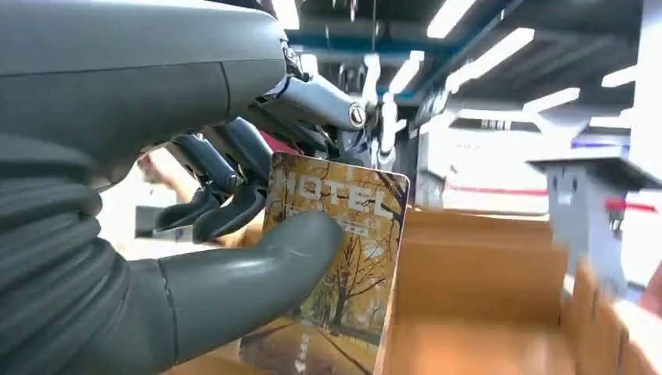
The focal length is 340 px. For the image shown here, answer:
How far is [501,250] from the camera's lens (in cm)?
22.2

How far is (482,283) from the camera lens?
22.6 cm

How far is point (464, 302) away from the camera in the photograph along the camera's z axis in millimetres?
228

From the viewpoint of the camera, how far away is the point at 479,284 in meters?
0.226

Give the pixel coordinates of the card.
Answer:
[343, 258]
